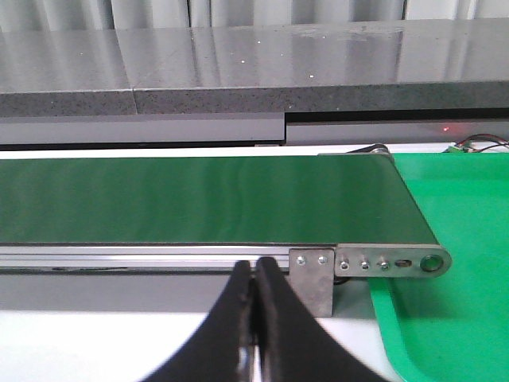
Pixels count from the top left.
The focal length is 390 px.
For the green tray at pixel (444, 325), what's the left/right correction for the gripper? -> Right: 5.6 in
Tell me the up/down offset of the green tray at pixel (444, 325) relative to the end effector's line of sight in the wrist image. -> Down: 5.4 in
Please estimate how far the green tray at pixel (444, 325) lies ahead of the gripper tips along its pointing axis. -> 5.8 in
